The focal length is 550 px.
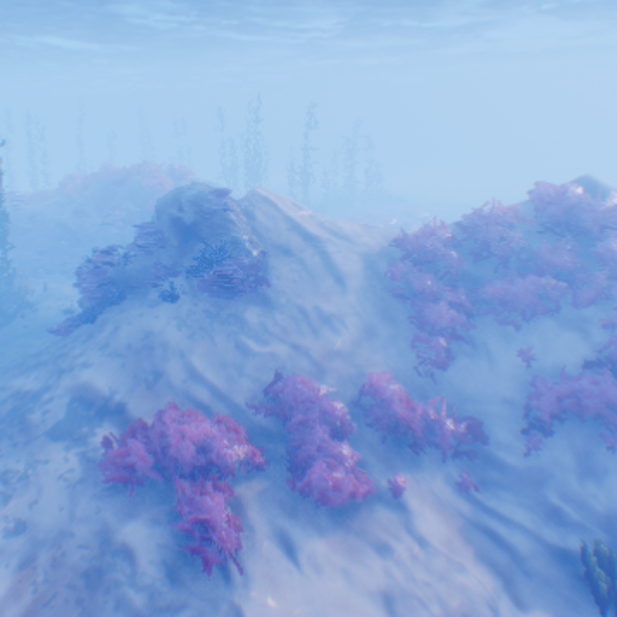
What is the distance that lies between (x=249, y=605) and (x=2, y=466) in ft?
17.5

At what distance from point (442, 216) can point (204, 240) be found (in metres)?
28.5

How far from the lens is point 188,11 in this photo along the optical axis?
2820 centimetres

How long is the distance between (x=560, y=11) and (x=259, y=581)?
121 ft

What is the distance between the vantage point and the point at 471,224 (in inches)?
609

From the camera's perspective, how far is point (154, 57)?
46294 millimetres

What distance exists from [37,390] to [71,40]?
33448 mm

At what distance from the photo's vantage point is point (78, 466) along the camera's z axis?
32.0ft

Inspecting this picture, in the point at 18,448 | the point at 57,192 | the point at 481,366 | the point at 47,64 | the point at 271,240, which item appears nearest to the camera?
the point at 18,448

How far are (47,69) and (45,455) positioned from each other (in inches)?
2162

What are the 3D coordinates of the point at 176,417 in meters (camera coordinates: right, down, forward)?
(-2.49, 1.96, 10.26)

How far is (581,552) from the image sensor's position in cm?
1023

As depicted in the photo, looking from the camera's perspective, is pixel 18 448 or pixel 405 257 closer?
pixel 18 448

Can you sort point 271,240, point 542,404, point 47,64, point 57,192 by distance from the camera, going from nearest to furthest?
1. point 542,404
2. point 271,240
3. point 57,192
4. point 47,64

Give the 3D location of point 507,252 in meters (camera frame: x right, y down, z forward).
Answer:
(5.03, -1.56, 14.89)

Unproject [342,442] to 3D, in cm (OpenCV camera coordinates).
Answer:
(53, 237, 1064)

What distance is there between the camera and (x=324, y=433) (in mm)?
10499

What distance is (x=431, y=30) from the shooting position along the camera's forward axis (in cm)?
3812

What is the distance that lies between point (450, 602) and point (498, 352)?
19.3 ft

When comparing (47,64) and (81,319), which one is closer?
(81,319)

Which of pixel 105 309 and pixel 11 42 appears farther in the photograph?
pixel 11 42

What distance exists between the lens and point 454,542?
33.6 feet

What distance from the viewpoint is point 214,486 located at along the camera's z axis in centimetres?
934
